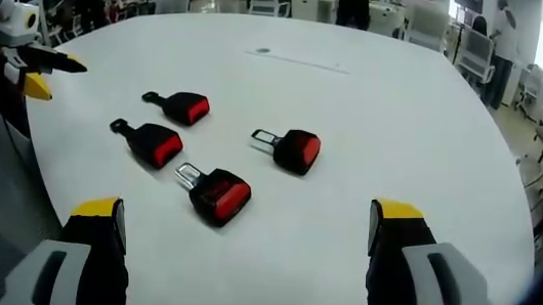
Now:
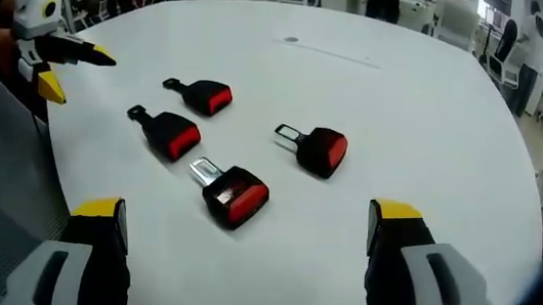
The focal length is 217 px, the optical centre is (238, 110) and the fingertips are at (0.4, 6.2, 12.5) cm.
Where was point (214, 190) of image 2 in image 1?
[200, 192]
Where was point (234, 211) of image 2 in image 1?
[220, 209]
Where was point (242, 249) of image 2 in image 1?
[230, 246]
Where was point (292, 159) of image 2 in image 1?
[269, 160]
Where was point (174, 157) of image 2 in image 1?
[159, 164]
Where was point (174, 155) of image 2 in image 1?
[159, 162]
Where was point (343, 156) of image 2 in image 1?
[317, 154]
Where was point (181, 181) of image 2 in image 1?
[167, 186]
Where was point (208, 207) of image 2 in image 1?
[195, 207]
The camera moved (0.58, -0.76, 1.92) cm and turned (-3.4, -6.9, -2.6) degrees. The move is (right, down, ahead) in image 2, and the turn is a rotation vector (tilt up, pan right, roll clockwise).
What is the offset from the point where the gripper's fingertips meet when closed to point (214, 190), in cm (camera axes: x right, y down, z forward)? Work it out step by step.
Match in image 1: (200, 192)
Lens distortion: small
With the camera's turn undone = (200, 192) rotated by (3.4, 6.9, 2.6) degrees = (224, 175)
Shift in y = 175 − 190 = -15 px
Pixels from centre = 175 − 110 = 65 px
Depth = (focal length × move down − pixels from centre × move ahead) ÷ shift = (217 × (-0.76) − 65 × 1.92) ÷ (-15) = (-164.92 − 124.8) ÷ (-15) = -289.72 ÷ (-15) = 19.3 cm
Right of the camera ≈ -2.2 cm
Down from the camera ≈ 7.5 cm
Offset = (right, down, depth) − fingertips = (-2.2, 7.5, 19.3) − (0.4, 6.2, 12.5) = (-2.6, 1.3, 6.8) cm
Between the fingers? no
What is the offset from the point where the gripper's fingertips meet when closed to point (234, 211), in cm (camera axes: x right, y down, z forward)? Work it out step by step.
Match in image 1: (220, 209)
Lens distortion: small
With the camera's turn undone = (220, 209) rotated by (3.4, 6.9, 2.6) degrees = (242, 193)
Shift in y = 193 − 211 = -18 px
Pixels from centre = 193 − 110 = 83 px
Depth = (focal length × move down − pixels from centre × move ahead) ÷ shift = (217 × (-0.76) − 83 × 1.92) ÷ (-18) = (-164.92 − 159.36) ÷ (-18) = -324.28 ÷ (-18) = 18.0 cm
Right of the camera ≈ -0.4 cm
Down from the camera ≈ 9.1 cm
Offset = (right, down, depth) − fingertips = (-0.4, 9.1, 18.0) − (0.4, 6.2, 12.5) = (-0.8, 2.9, 5.5) cm
Between the fingers? no
